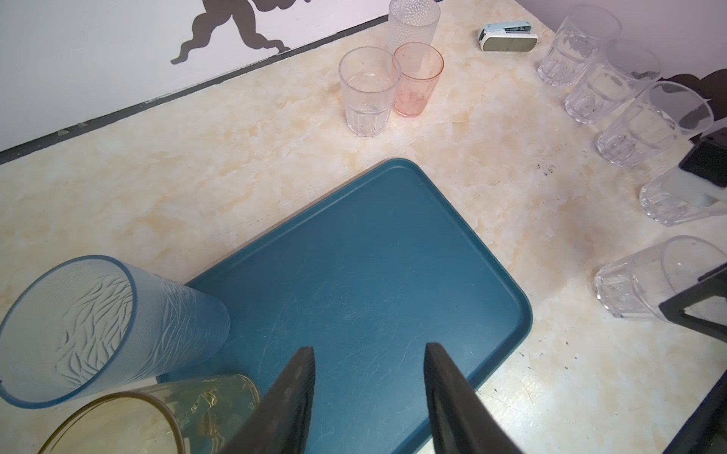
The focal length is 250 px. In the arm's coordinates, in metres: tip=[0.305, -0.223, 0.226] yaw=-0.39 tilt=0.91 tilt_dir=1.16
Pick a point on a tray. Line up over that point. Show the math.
Tray: pixel (375, 276)
Going straight down, the gripper lands at: (360, 351)
Gap right in the image ≈ 0.018 m
Gap up in the image ≈ 0.078 m
Image right, in the arm's axes = (cos(yaw), sin(yaw)) = (cos(-0.39), sin(-0.39)) = (0.925, -0.380)
Image up, in the arm's axes = (-sin(yaw), cos(yaw)) = (0.380, 0.925)
Move = gap right × image right + gap up × image up = 0.018 × (0.925, -0.380) + 0.078 × (0.380, 0.925) = (0.046, 0.065) m
Goal = tip + move = (0.305, -0.223) + (0.046, 0.065) = (0.351, -0.158) m
Length of the move = √(0.046² + 0.065²) = 0.080 m
Lined up already (within 0.02 m)? 0.080 ≥ 0.02, so no
